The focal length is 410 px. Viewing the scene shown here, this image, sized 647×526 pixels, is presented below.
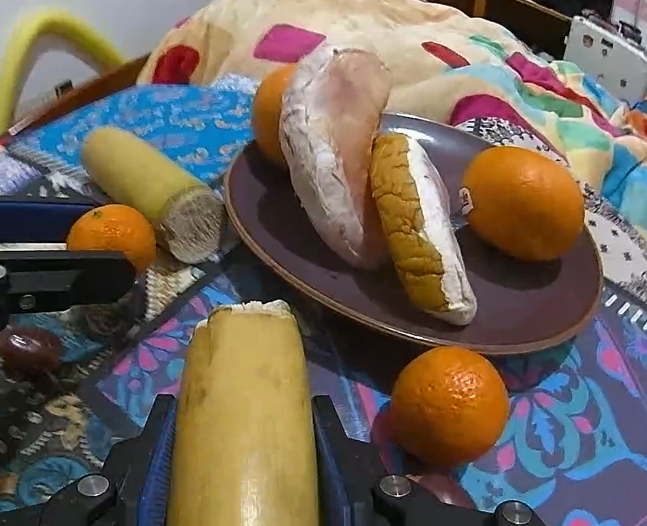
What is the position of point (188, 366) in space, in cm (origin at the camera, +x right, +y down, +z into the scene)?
(-3.6, 2.8, 10.5)

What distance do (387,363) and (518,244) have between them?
0.08 m

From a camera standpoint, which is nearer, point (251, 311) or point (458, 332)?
point (251, 311)

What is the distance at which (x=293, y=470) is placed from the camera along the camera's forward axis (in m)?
0.09

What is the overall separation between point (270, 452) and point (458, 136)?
0.24 metres

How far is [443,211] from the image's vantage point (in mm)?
147

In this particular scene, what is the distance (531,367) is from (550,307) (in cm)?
2.8

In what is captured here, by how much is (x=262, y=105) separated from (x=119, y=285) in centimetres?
12.0

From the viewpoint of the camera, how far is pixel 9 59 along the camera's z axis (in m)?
0.82

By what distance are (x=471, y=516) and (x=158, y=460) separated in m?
0.07

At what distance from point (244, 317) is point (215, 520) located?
0.06 m

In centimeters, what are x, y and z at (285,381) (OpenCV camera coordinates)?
(-0.9, 3.0, 10.1)

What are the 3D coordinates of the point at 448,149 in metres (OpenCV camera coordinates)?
(0.083, -0.074, 0.255)

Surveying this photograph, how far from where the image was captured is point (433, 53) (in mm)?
520

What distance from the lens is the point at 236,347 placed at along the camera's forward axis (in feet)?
0.34

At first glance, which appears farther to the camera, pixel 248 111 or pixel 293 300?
pixel 248 111

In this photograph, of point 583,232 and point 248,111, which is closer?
point 583,232

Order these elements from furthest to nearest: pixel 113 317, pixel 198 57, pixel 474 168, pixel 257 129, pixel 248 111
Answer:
pixel 198 57
pixel 248 111
pixel 257 129
pixel 474 168
pixel 113 317

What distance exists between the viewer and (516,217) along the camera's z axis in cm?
16.6

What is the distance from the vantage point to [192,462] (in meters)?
0.08

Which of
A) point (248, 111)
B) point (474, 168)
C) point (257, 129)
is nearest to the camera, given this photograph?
point (474, 168)

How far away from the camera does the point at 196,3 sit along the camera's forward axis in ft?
4.64

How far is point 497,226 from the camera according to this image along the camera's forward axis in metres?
0.17
